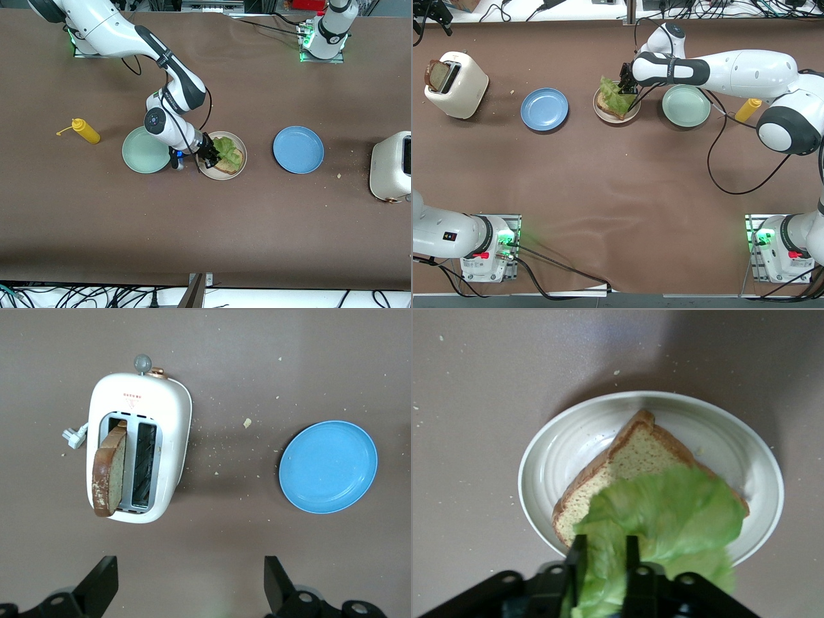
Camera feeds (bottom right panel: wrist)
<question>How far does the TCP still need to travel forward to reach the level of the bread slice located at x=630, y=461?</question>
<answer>2.8cm</answer>
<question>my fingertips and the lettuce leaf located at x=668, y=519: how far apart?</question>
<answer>4.4cm</answer>
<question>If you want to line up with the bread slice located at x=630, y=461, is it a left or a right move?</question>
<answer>right</answer>
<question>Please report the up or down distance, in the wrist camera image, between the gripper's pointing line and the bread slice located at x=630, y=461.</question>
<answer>5.3cm up</answer>
